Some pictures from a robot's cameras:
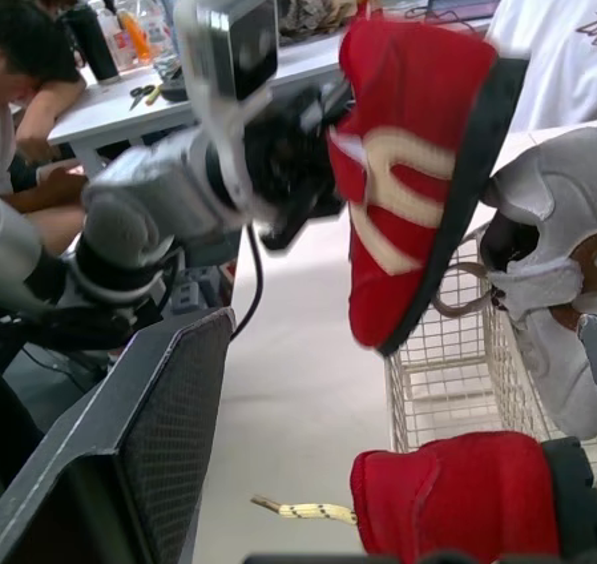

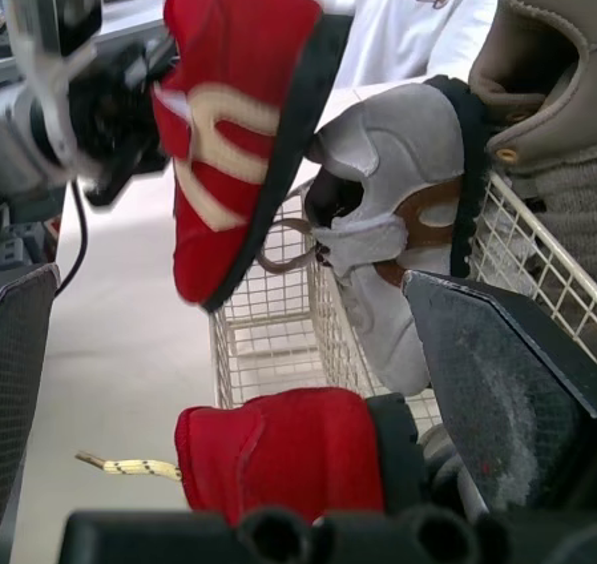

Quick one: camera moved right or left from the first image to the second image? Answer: right
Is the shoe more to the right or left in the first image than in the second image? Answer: right
